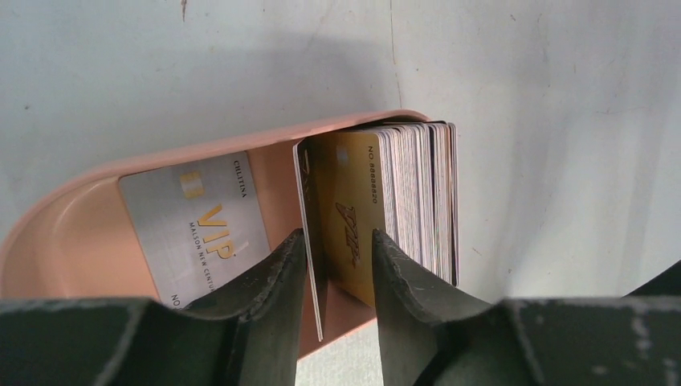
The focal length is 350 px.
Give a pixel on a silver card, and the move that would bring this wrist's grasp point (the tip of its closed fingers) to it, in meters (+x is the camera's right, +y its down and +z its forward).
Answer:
(192, 225), offset (-0.068, -0.003, 0.011)

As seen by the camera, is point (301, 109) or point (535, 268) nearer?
point (301, 109)

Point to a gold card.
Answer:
(350,202)

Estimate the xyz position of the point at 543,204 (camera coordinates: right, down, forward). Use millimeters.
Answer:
(190, 10, 325)

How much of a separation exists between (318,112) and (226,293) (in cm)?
12.7

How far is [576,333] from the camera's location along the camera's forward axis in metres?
0.031

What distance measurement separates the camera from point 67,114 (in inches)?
5.15

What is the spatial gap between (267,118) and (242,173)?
30mm

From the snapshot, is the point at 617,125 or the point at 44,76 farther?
the point at 617,125

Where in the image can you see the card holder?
(72, 208)

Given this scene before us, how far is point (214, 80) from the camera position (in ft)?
0.513

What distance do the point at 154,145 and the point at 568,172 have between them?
0.361m

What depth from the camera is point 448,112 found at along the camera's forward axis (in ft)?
0.783

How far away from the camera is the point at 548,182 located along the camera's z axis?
0.324 meters

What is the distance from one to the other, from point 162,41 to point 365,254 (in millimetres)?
128

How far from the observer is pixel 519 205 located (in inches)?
11.94

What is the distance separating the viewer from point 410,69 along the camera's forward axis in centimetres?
21.5

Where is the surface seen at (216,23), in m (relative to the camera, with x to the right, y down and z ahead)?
(-0.056, -0.076, 0.153)

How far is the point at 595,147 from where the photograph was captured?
362 mm

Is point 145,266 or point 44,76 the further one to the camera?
point 145,266
